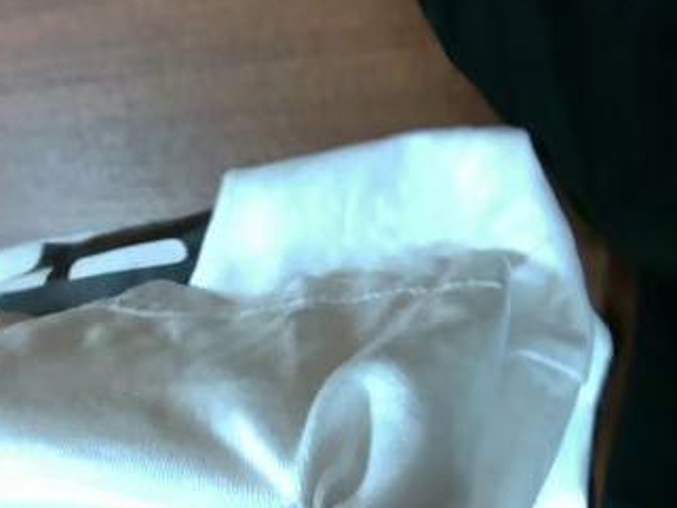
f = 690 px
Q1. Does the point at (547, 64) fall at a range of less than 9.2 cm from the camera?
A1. no

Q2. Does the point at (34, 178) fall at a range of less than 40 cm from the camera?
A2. yes

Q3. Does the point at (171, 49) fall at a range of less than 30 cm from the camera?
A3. yes

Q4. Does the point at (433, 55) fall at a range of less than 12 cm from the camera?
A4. no

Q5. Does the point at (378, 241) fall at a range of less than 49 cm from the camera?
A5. yes

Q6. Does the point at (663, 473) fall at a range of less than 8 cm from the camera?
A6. no

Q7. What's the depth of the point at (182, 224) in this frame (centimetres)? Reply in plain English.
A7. Roughly 24.0 cm from the viewpoint.

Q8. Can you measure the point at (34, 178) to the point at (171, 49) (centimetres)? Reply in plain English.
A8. About 7.4 cm, straight-line.

